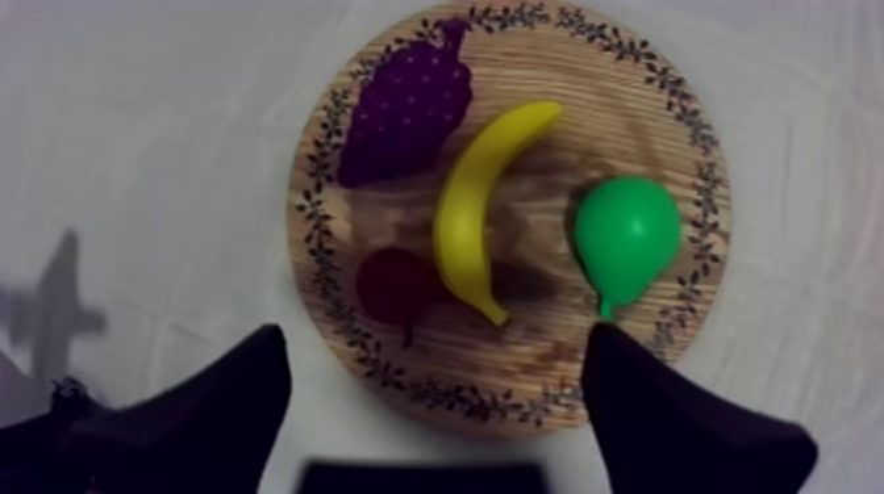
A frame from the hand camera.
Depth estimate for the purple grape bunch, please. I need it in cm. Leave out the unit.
30.3

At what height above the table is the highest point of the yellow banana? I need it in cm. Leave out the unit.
3.7

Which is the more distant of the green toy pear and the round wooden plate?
round wooden plate

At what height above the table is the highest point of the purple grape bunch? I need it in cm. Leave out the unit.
5.0

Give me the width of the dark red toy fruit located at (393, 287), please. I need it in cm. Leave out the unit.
5.0

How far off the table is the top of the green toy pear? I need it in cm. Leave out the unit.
5.8

